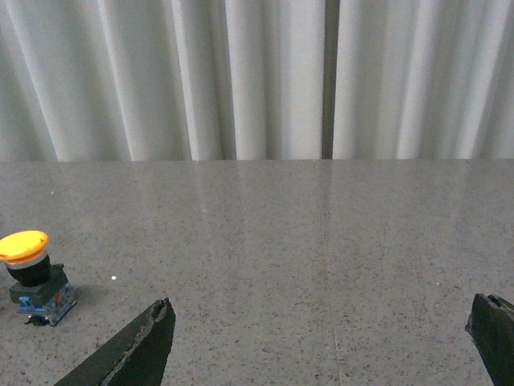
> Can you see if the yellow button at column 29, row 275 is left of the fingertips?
Yes
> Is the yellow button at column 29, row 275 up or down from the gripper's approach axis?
down
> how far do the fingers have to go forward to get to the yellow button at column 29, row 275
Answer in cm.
15.6
